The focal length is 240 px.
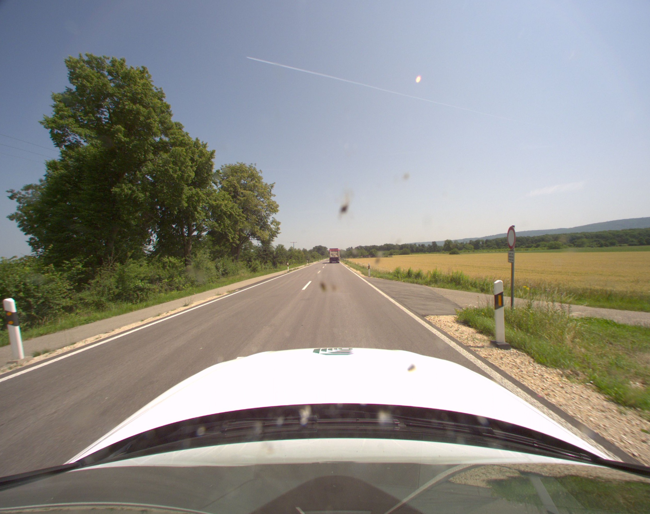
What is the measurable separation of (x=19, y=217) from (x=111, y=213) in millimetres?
27618

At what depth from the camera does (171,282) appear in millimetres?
14652

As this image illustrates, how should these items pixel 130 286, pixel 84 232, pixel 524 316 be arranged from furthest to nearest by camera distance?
1. pixel 84 232
2. pixel 130 286
3. pixel 524 316

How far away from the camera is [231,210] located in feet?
89.8

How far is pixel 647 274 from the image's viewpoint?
1754 cm

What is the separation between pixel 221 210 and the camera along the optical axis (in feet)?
79.8

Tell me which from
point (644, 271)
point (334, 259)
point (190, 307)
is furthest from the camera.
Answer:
point (334, 259)

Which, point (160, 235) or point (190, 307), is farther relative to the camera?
point (160, 235)

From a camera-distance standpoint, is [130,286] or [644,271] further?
[644,271]

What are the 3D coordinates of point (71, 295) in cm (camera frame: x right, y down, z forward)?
(-964, 148, 908)

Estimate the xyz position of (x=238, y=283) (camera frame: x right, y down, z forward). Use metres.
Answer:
(-7.17, 2.19, 19.14)

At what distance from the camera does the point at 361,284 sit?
13339 mm

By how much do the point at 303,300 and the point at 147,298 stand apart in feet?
29.0

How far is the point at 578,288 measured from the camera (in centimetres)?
1259

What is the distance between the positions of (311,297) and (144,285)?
870 cm

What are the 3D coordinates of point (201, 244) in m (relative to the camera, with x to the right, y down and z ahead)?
(-14.54, -1.27, 27.71)

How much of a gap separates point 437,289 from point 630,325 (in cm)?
627

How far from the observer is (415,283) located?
14935mm

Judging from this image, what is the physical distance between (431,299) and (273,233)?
3041 cm

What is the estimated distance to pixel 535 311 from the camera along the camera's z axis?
19.3 ft

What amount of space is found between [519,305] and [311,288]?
8.08m

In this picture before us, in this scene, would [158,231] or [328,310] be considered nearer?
[328,310]

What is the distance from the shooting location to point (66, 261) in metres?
14.3
